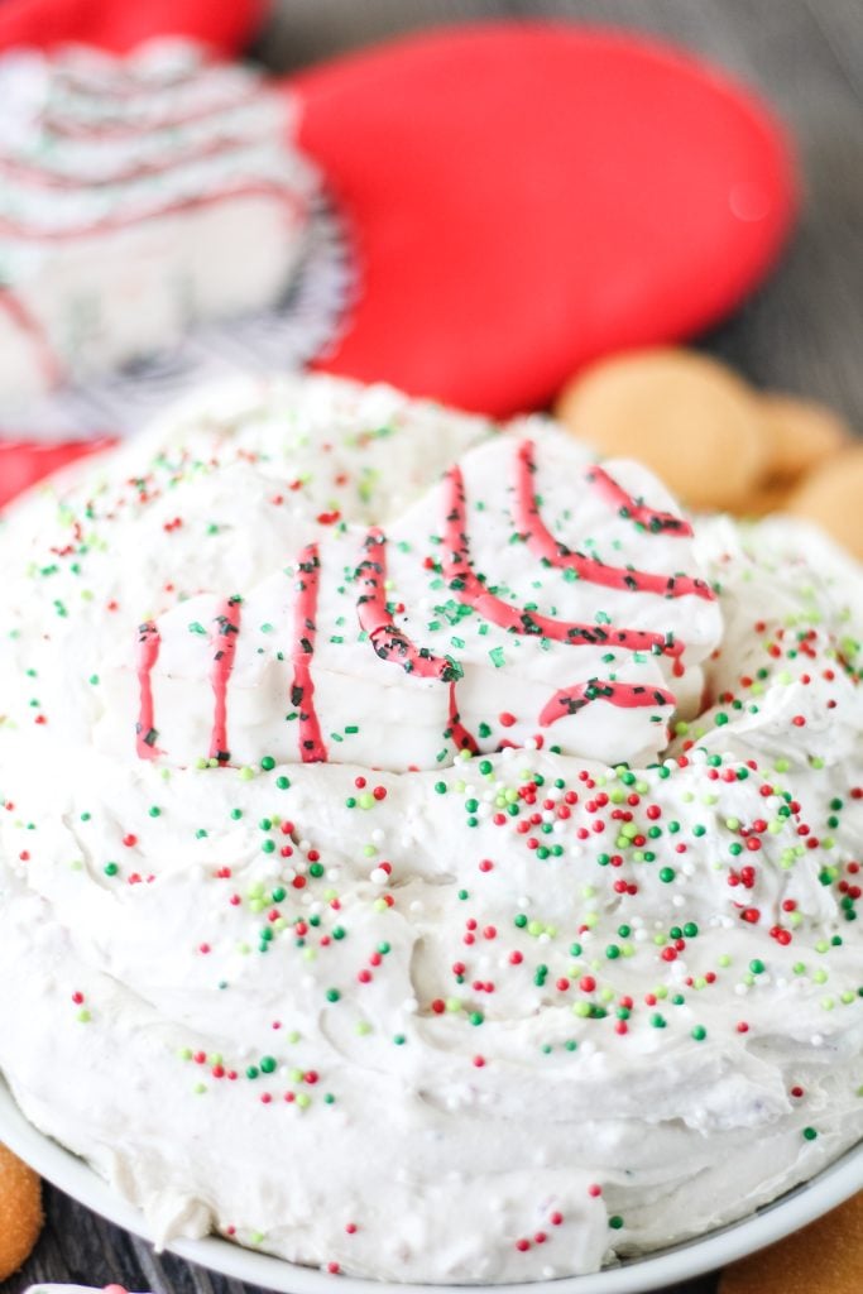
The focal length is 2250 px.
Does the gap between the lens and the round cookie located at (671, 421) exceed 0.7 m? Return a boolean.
false
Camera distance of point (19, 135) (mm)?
420 mm or so.
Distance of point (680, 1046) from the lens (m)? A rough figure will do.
Maybe 0.28 m.
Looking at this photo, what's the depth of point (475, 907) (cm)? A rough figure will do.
Approximately 29 cm.
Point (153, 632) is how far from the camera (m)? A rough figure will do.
Around 0.30 m.
